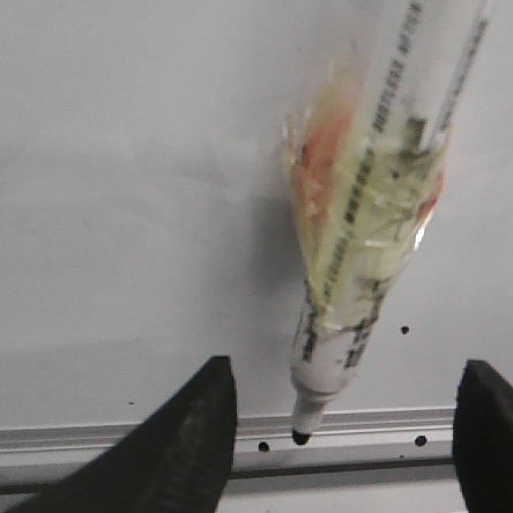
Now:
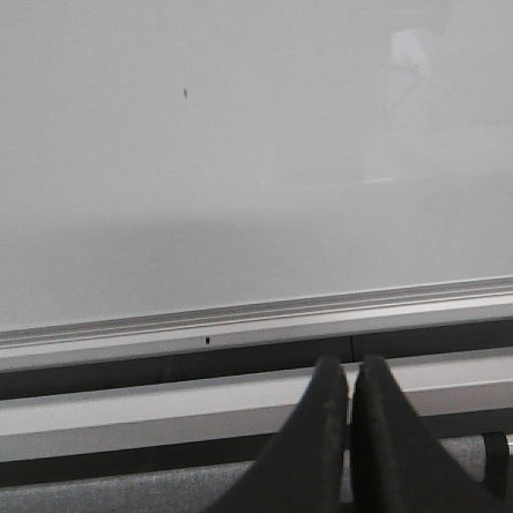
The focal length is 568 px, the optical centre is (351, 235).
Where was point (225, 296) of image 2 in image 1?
out of view
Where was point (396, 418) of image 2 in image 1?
on the gripper
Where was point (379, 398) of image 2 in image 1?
on the gripper
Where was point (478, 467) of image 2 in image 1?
out of view
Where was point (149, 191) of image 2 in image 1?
out of view
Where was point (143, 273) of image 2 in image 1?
out of view
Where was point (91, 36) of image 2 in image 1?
out of view
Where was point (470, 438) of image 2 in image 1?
out of view
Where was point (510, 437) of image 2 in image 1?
out of view
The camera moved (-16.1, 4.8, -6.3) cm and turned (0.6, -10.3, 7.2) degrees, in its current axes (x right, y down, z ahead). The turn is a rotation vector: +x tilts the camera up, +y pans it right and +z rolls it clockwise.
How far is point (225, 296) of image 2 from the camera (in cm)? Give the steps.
Match in image 1: out of view, so can't triangulate
Depth by eye ~ 21.9 cm
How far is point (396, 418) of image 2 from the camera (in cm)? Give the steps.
Match in image 1: it moves with the camera, so can't triangulate
Depth by eye ~ 8.7 cm
